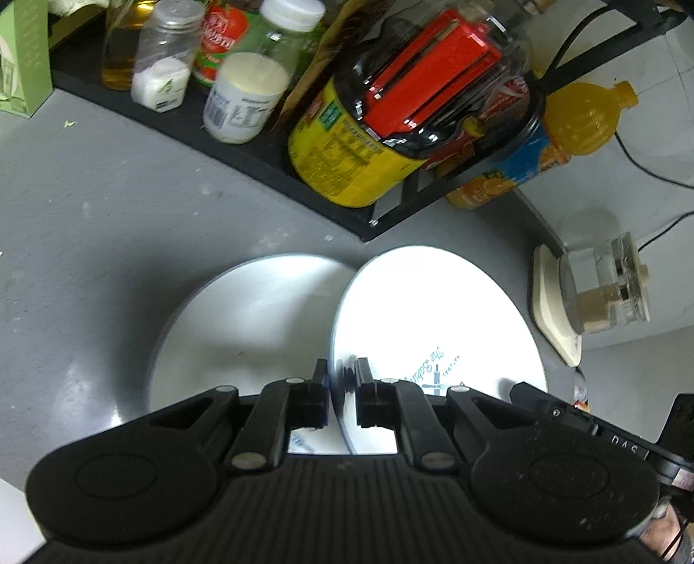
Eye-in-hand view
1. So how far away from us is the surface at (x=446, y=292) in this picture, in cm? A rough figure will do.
The camera is separated from the surface at (x=446, y=292) by 20 centimeters.
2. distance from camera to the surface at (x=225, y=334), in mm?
The surface at (x=225, y=334) lies at roughly 194 millimeters from the camera.
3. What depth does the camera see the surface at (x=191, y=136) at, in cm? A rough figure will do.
The surface at (x=191, y=136) is at a depth of 22 centimeters.
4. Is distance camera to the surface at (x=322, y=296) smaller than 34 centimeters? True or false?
True
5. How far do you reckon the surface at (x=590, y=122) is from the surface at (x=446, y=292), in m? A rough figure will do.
The real-world distance between the surface at (x=590, y=122) and the surface at (x=446, y=292) is approximately 0.25 meters.
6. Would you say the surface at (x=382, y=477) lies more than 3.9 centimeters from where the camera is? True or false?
True
